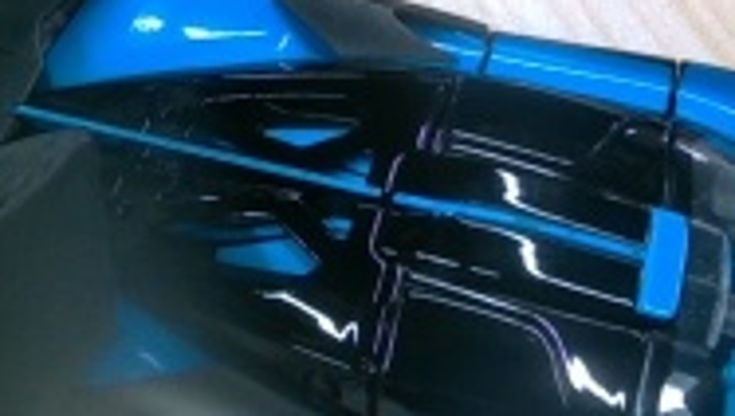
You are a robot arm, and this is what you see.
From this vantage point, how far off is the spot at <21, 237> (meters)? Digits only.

0.071

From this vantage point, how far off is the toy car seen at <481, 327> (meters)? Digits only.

0.087

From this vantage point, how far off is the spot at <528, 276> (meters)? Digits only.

0.087

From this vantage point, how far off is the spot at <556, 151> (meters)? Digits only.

0.092

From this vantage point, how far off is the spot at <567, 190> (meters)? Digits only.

0.089

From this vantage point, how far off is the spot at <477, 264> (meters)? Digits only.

0.088

